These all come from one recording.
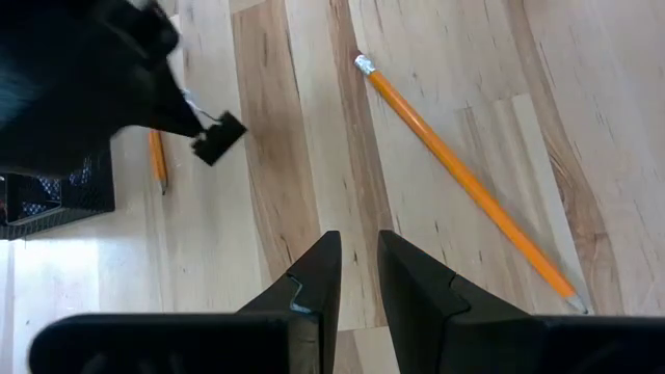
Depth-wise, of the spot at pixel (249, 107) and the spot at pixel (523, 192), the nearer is the spot at pixel (523, 192).
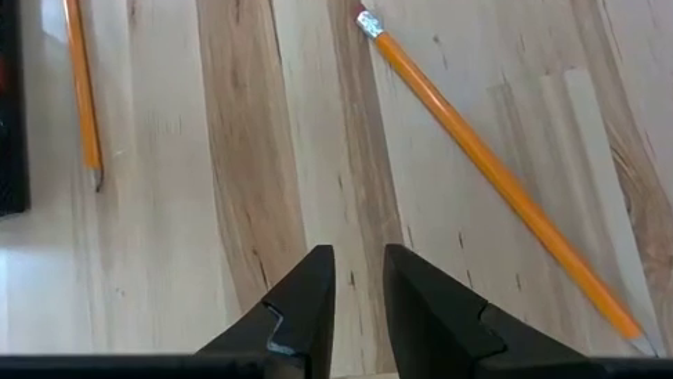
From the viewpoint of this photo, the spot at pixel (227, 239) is 8.5 inches away.
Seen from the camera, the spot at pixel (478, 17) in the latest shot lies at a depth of 8.0 inches.
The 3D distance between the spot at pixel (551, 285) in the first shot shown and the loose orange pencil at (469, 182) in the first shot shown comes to 2.6 inches.
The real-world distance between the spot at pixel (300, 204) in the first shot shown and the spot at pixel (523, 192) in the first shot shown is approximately 5.0 inches.
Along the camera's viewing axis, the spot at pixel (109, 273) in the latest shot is 9.1 inches out.
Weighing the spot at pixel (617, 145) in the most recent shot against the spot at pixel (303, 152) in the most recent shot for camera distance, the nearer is the spot at pixel (617, 145) in the most recent shot.
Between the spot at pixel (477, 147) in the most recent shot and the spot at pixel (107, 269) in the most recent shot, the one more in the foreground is the spot at pixel (477, 147) in the most recent shot.
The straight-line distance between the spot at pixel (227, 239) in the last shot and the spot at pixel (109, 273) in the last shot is 2.7 inches.
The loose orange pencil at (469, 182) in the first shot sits 7.3 inches from the camera.
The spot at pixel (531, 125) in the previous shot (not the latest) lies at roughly 7.2 inches from the camera.
